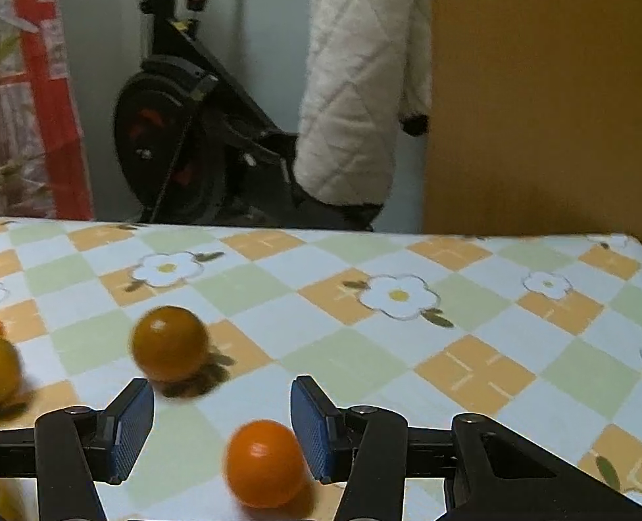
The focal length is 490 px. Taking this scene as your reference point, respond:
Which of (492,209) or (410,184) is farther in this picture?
(410,184)

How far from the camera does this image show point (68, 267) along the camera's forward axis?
0.378 meters

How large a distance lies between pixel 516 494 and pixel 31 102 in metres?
1.161

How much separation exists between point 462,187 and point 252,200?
29.90 inches

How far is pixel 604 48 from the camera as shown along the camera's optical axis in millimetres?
394

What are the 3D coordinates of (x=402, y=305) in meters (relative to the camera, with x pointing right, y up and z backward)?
(0.057, -0.031, -0.336)

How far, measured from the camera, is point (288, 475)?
0.611 feet

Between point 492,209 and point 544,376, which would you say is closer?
point 544,376

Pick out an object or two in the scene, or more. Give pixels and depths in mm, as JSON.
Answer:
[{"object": "bright orange", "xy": [264, 464], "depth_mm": 186}, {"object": "flowered tablecloth", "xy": [475, 366], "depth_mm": 281}]

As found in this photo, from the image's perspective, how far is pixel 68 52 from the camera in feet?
4.079

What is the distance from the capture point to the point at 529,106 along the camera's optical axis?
0.469 metres

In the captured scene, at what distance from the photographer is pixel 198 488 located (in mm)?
205

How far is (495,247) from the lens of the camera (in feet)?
1.357

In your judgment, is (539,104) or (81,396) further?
(539,104)

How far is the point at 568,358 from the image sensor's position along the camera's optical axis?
0.283 m

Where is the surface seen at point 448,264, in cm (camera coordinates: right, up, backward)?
(10.3, -0.3, -38.6)

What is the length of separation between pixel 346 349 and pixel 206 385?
8.7 centimetres

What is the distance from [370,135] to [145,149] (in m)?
0.826
